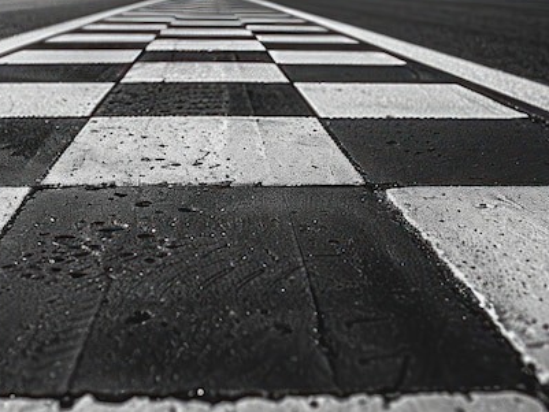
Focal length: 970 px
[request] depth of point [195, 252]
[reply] 956 millimetres
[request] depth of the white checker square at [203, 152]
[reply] 1104 millimetres
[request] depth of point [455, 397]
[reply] 861 millimetres
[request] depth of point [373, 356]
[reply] 880 millimetres
